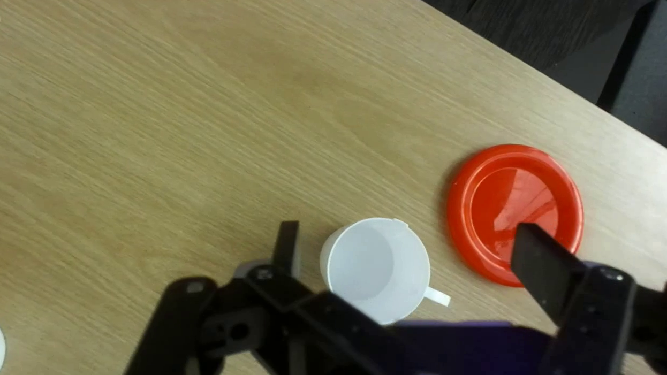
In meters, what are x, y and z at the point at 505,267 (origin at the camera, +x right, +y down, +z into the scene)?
(0.158, 0.074, 0.359)

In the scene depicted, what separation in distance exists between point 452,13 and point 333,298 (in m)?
1.32

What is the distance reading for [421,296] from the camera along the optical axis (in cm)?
27.3

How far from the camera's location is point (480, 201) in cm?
36.8

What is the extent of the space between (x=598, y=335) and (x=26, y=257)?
0.38m

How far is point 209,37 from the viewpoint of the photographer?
35.4 centimetres

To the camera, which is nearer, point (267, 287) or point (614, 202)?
point (267, 287)

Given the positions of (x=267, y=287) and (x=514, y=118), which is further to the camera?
(x=514, y=118)

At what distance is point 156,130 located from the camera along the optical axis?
0.34 metres

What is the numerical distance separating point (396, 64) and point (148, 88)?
22.6 centimetres

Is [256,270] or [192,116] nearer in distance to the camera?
[256,270]

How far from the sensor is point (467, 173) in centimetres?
36.5

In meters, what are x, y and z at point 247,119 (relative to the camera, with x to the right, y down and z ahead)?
(-0.076, -0.060, 0.350)

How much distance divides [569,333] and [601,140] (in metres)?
0.40

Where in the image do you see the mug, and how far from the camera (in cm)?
(378,267), 27.4 cm

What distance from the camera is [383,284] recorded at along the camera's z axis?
0.898 feet

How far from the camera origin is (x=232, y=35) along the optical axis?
1.174ft

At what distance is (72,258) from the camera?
31.6 centimetres
